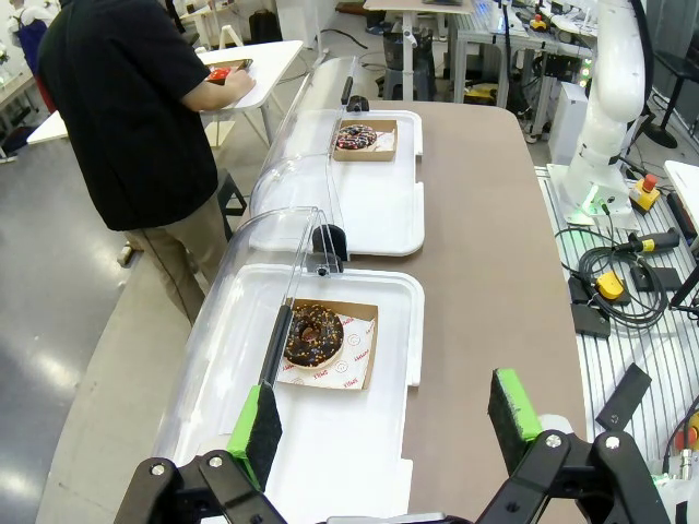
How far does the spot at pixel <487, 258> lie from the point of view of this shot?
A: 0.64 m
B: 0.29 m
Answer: A: 0.64 m
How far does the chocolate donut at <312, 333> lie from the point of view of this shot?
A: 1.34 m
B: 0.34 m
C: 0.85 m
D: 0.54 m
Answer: D: 0.54 m
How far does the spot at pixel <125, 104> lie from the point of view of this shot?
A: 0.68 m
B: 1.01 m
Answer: A: 0.68 m
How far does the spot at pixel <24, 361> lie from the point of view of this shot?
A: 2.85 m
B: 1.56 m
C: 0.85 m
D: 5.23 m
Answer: B: 1.56 m
